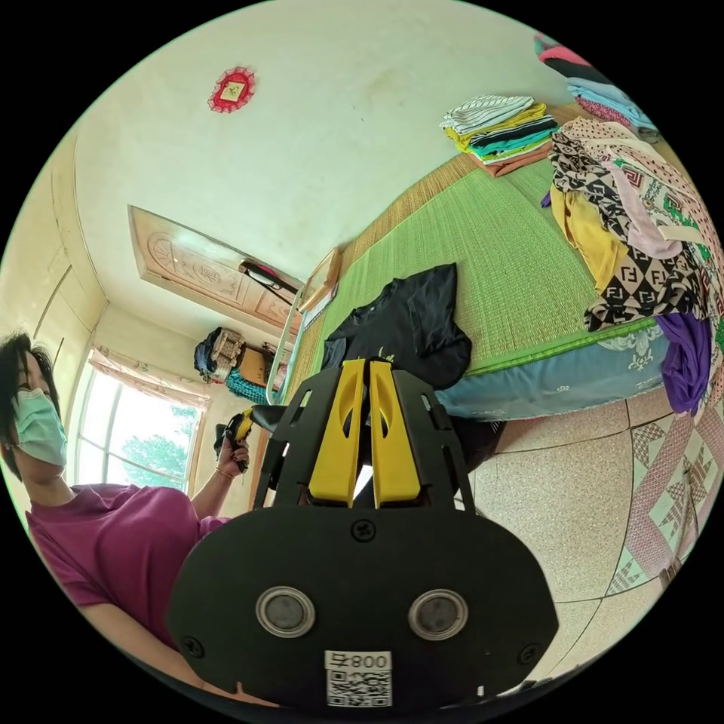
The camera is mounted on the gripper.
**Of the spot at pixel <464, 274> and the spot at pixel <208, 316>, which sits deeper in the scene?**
the spot at pixel <208, 316>

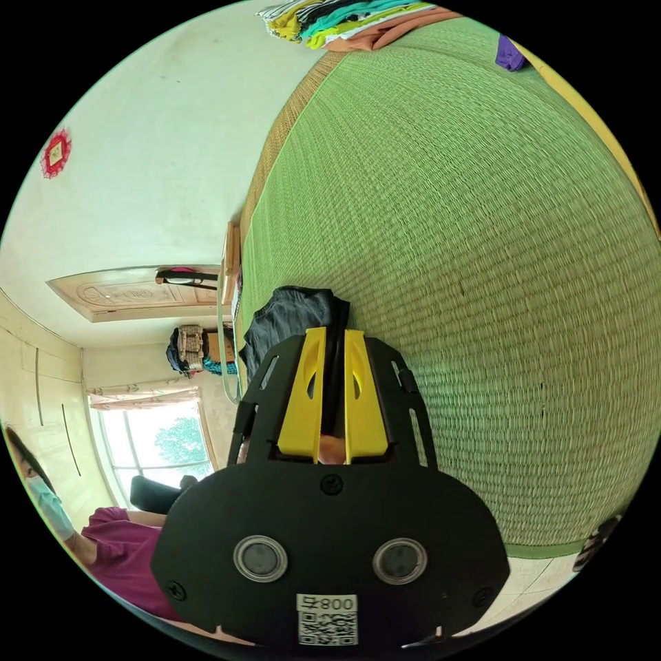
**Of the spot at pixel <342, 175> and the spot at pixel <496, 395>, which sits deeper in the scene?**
the spot at pixel <342, 175>

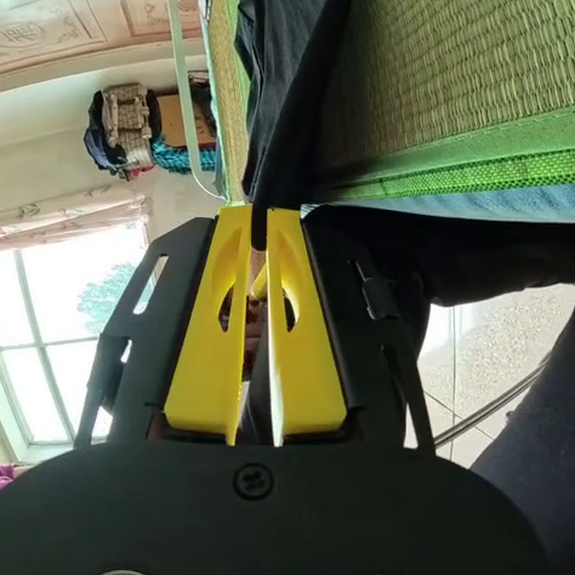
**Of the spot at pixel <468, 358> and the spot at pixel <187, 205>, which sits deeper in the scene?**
the spot at pixel <187, 205>

